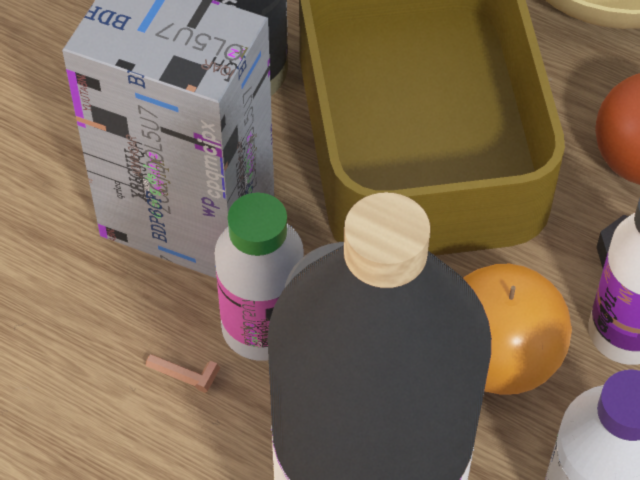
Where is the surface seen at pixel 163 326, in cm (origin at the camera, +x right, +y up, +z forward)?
(-8.8, -4.8, 90.1)

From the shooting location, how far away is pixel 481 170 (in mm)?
956

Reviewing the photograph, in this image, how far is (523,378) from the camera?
2.752 ft

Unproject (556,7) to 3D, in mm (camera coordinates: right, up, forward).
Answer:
(146, 144, 993)

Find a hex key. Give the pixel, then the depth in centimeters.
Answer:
[185, 373], 87.7 centimeters

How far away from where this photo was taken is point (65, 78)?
1.00m

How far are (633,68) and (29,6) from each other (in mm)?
385

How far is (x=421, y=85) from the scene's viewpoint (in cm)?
99.1

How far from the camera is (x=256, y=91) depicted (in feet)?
2.72

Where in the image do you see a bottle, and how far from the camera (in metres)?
(377, 357), 0.589 metres

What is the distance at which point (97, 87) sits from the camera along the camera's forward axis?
80.7cm

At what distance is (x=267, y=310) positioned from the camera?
84.4 centimetres

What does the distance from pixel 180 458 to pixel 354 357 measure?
0.29 m

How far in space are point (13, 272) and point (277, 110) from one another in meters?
0.19

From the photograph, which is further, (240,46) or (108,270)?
(108,270)

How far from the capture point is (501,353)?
2.725 feet

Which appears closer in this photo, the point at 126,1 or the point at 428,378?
the point at 428,378

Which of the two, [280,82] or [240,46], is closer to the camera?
[240,46]

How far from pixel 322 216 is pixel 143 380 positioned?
5.77 inches
